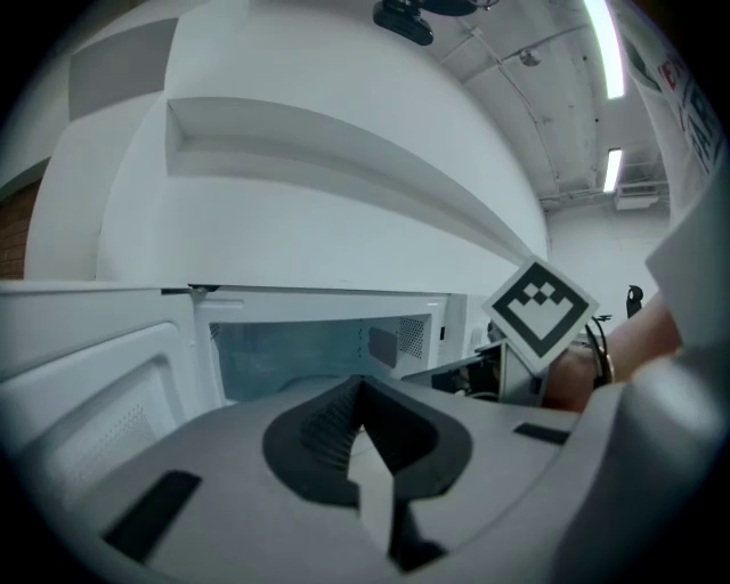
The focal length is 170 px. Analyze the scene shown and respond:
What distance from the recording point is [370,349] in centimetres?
41.0

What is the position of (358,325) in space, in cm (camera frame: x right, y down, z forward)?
(-1.8, 9.4, 46.9)

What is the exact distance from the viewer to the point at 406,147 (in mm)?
467

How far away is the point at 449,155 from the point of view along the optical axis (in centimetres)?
60.1

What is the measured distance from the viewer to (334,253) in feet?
1.745

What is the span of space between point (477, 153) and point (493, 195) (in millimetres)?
284

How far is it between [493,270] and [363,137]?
1.260 meters

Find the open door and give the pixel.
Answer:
(91, 399)

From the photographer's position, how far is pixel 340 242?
0.540 metres

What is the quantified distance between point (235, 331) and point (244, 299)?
9.79 inches

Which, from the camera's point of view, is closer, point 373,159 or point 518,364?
point 518,364

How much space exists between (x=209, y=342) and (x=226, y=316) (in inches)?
1.24

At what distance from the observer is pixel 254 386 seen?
0.968 feet

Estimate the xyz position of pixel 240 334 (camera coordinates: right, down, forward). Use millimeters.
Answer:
(-268, 92, 317)

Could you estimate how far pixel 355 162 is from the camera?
1.773ft

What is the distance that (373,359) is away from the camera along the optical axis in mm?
395

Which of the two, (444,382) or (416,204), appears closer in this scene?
(444,382)
